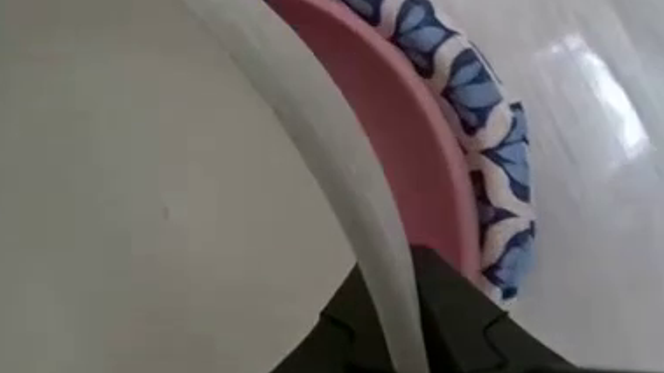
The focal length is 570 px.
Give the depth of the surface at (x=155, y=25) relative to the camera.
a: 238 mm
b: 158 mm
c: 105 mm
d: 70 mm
c
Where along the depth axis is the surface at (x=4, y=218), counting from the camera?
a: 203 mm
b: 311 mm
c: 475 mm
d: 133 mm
d
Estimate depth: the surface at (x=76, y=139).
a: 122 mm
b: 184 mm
a
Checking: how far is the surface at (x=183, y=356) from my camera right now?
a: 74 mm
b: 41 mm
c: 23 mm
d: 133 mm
d
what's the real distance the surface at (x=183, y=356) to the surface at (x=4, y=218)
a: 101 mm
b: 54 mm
b
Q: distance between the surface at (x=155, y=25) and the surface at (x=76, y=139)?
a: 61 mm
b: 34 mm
b
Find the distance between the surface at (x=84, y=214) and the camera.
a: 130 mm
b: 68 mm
a
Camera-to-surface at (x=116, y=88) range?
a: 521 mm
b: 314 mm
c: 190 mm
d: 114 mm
d
